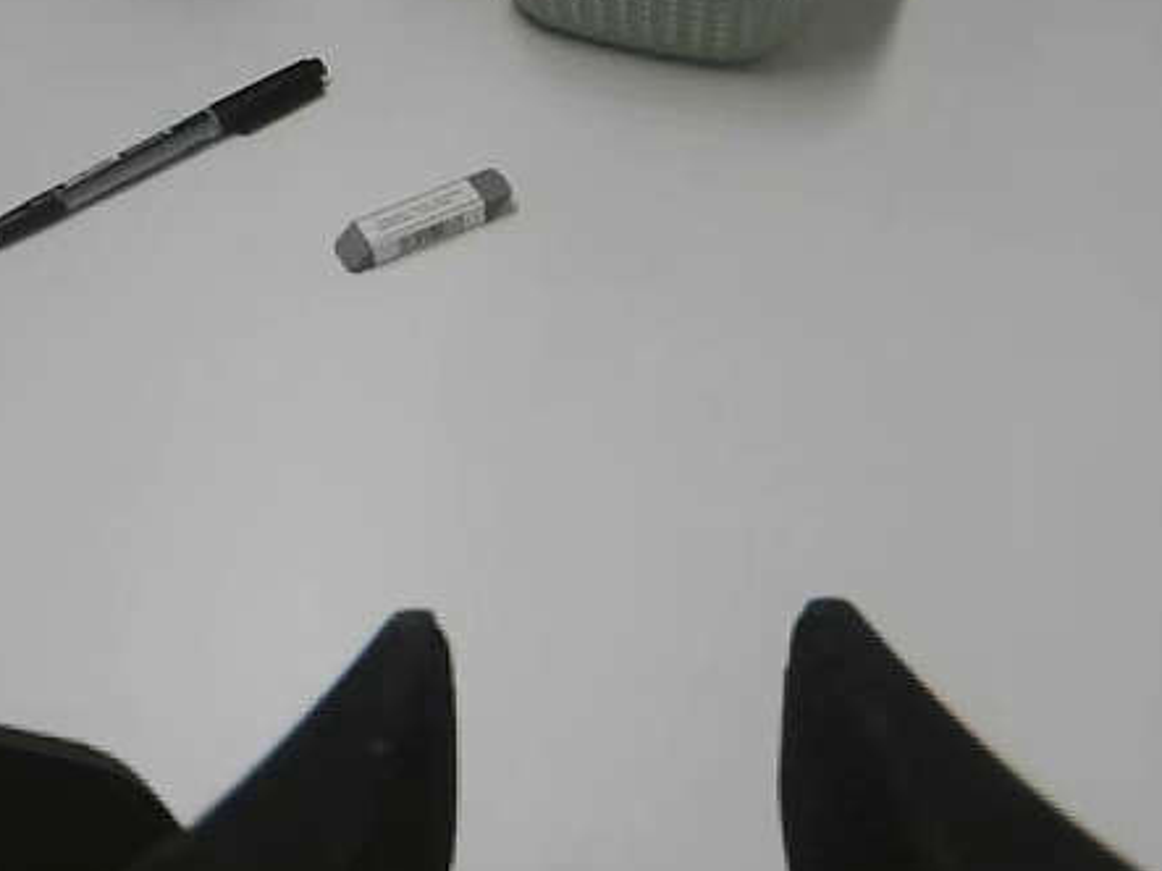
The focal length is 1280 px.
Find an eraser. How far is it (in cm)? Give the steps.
Location: (457, 208)
Endpoints: (340, 253), (510, 185)
Size in pixels = √((510 − 340)² + (253 − 185)²) = 183 px
Actual size ≈ 6.6 cm
Depth = focal length × actual size / size in pixels = 1280 × 6.6 / 183 = 46.2 cm
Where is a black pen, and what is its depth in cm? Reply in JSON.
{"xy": [247, 111], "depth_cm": 48.4}
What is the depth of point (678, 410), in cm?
42.2
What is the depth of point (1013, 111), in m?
0.52
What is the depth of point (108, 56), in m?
0.51
